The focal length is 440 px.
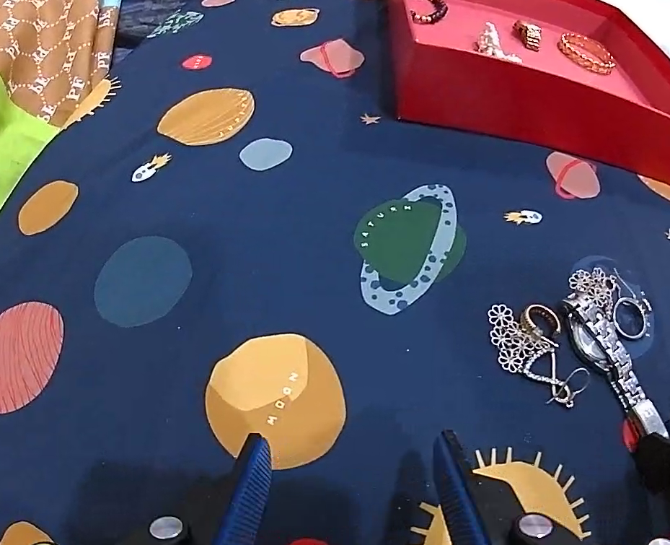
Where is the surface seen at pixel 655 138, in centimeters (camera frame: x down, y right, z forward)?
(-8.7, 18.9, 20.8)

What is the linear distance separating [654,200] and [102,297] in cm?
30.1

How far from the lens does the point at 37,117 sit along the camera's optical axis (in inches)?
10.26

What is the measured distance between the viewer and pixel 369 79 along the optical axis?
0.254m

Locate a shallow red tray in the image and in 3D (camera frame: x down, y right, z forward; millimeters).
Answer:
(552, 96), at (-96, 112, 201)

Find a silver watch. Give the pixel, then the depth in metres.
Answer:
[601, 341], 0.158 metres

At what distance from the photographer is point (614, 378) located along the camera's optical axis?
0.153 metres

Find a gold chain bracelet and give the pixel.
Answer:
[587,51]

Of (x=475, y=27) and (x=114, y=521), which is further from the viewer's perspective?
(x=475, y=27)

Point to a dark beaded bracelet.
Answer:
[428,6]

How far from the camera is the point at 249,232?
0.589 feet

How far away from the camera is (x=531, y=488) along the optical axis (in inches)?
5.07

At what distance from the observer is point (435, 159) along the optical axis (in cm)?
21.5

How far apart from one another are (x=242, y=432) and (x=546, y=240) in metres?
0.157

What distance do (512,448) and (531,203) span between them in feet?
0.402

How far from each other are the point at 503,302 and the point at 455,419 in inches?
2.18

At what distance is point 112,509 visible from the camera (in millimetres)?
114

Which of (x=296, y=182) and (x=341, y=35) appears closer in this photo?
(x=296, y=182)

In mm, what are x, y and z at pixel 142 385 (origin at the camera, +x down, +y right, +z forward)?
(37, -67, 139)

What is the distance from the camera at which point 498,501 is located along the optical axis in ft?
0.263

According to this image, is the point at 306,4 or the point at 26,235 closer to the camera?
the point at 26,235
